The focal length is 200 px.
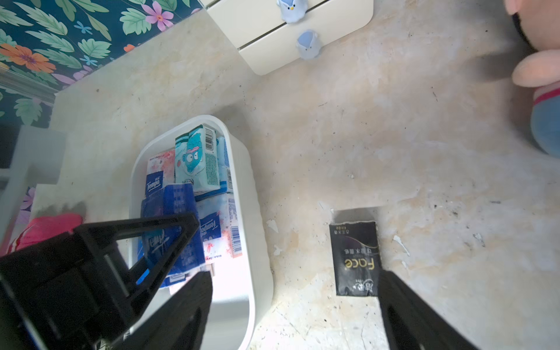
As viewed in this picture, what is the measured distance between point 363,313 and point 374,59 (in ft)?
0.878

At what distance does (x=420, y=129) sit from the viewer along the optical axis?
0.691 feet

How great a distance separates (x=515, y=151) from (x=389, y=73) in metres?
0.138

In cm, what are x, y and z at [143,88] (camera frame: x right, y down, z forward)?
(-29.9, -16.2, 41.1)

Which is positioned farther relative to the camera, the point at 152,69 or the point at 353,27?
the point at 152,69

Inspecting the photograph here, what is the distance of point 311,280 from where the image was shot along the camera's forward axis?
22.1cm

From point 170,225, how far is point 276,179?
13.0 centimetres

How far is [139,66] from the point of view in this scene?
1.416 feet

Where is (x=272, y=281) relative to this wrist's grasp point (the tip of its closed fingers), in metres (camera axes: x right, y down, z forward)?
(-0.017, 0.069, 0.134)

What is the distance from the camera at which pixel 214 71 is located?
340 mm

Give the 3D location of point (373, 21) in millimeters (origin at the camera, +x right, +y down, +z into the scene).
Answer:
(112, -180, 252)

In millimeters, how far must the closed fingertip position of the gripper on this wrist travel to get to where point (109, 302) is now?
106

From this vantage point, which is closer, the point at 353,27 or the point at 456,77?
the point at 456,77

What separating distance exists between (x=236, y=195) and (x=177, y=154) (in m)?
0.107

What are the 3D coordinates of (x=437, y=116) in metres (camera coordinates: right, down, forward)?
(0.160, -0.054, 0.207)

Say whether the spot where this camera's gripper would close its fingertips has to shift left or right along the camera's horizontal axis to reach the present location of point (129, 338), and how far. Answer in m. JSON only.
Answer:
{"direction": "left", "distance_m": 0.047}

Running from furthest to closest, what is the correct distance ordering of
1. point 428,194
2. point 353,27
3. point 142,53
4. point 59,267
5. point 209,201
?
point 142,53, point 353,27, point 209,201, point 428,194, point 59,267

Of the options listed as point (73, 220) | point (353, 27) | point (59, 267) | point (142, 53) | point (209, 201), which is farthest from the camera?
point (142, 53)

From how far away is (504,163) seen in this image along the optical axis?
7.10 inches

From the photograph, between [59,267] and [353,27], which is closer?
[59,267]

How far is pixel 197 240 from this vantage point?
0.191 metres

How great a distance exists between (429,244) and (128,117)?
1.789ft

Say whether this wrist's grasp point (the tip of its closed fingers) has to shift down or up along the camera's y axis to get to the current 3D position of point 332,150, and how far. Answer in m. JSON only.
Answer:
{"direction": "up", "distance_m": 0.075}

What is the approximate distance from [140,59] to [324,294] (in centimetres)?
55.9

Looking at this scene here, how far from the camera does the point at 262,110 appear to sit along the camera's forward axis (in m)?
0.288

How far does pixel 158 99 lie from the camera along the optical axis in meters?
0.384

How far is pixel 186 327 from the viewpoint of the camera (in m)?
0.078
